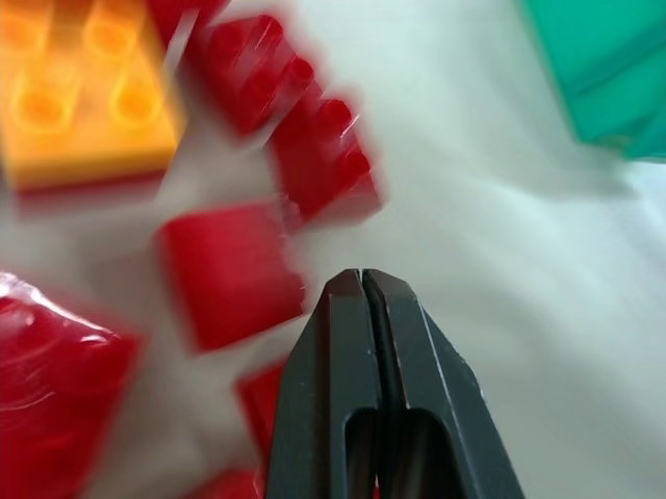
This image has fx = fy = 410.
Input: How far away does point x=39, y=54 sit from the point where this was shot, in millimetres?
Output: I'd estimate 85 mm.
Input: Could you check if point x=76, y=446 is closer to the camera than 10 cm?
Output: yep
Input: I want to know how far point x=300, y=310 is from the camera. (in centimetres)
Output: 9.8 cm.
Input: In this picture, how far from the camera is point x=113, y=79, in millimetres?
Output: 91 mm or so.
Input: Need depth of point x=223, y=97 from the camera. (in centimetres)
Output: 11.6 cm.
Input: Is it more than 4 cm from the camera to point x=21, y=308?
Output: yep
